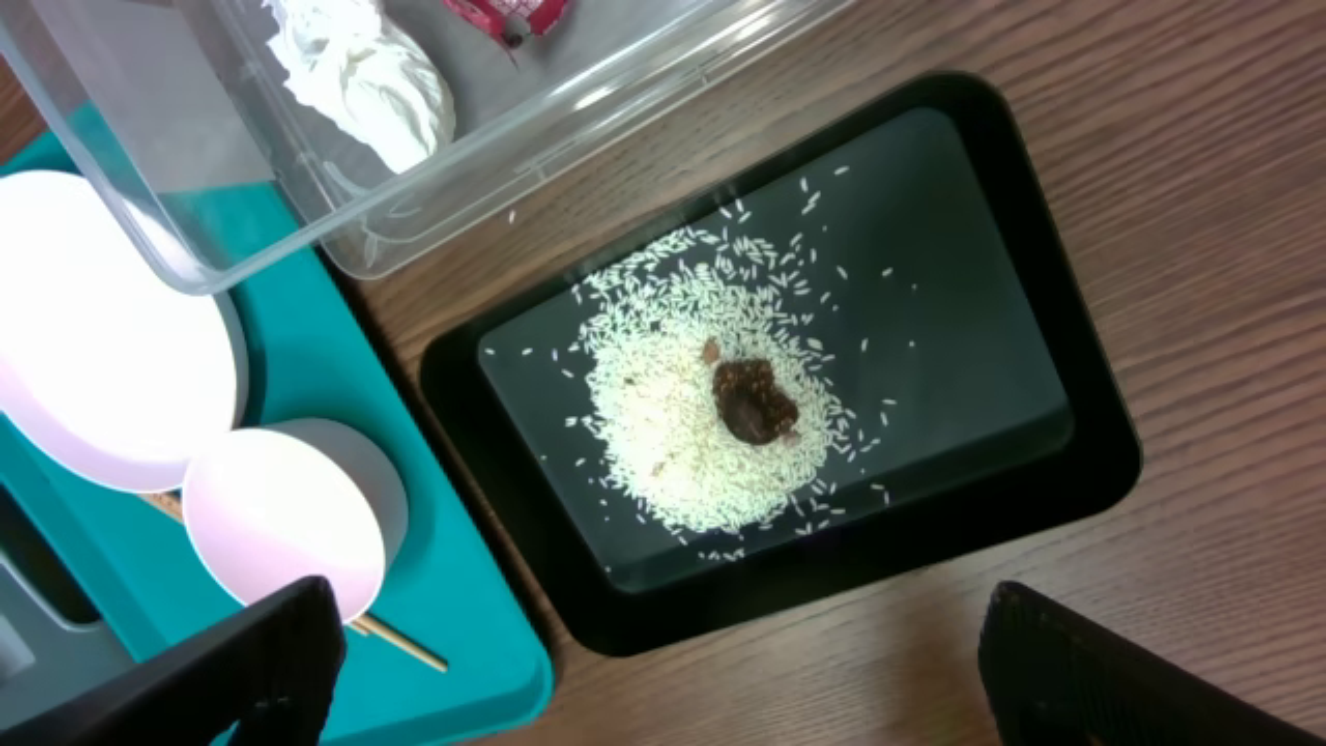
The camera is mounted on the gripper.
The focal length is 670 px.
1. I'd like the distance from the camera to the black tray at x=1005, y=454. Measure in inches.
It's 12.2 inches away.
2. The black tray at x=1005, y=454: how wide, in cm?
I'd put it at 19.7 centimeters.
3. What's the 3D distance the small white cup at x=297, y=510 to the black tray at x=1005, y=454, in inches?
I get 14.9 inches.
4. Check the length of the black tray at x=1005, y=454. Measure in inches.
It measures roughly 11.2 inches.
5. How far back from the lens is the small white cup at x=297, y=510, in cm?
Estimated at 38.6 centimeters.
